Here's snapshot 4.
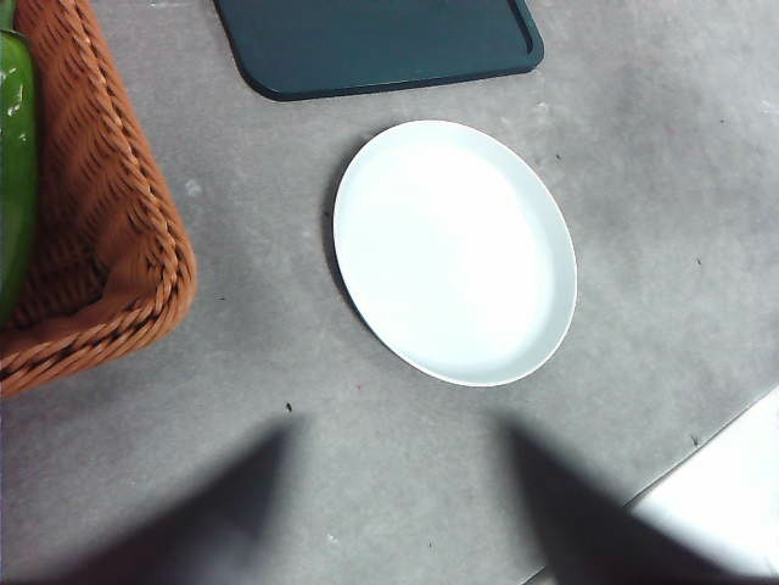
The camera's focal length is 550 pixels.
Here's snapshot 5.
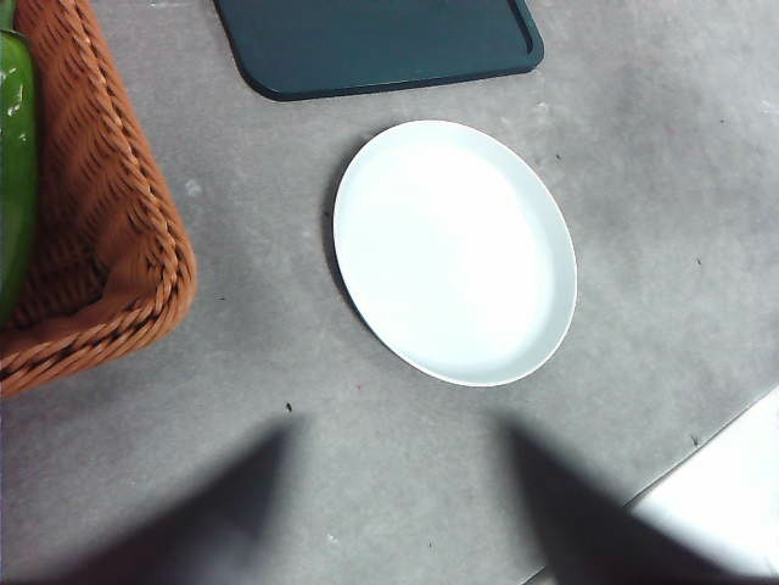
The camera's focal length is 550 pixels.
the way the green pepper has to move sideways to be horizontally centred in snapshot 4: right.
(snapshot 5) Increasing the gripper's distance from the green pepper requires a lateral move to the right.
